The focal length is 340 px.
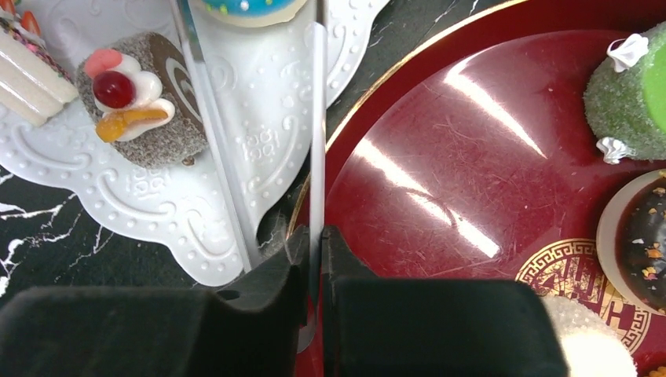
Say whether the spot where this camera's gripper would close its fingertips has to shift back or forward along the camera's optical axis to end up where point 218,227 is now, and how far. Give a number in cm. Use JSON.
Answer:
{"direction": "forward", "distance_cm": 2.2}

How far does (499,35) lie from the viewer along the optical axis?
16.4 centimetres

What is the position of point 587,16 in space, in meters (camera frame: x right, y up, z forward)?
(0.120, 0.083, 0.160)

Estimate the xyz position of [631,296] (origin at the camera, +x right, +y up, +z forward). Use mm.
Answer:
(136, -48, 154)

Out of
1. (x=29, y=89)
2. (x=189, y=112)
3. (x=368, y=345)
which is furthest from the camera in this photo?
(x=29, y=89)

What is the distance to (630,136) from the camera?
0.150 m

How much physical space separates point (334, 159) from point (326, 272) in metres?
0.083

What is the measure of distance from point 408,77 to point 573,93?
0.086 m

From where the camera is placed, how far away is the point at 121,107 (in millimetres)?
127

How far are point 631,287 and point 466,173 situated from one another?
0.281ft

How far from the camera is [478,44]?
166 mm

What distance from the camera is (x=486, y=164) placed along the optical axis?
0.569 ft

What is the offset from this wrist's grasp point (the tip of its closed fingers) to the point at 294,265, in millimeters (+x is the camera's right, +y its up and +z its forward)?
(-3, -3, -54)

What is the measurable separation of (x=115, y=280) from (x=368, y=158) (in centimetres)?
15.6

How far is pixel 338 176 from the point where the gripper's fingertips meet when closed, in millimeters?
38

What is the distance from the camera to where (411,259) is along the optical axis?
17.6cm

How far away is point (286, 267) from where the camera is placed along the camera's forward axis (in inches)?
3.71

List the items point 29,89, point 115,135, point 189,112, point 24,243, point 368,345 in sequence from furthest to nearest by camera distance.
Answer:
point 24,243, point 29,89, point 189,112, point 115,135, point 368,345

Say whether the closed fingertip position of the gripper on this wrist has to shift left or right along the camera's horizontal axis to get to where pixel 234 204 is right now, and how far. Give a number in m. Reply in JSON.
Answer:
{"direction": "left", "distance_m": 0.040}

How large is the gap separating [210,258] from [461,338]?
0.154m

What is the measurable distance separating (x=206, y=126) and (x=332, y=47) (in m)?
0.071

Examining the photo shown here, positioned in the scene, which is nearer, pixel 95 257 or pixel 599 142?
pixel 599 142

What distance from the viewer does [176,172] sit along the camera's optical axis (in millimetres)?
180

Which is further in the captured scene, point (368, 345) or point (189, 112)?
point (189, 112)

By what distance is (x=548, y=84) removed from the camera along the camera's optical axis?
171 mm

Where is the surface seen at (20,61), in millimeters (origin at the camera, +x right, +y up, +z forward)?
(-154, 64, 166)

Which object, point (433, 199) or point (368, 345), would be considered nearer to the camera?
point (368, 345)
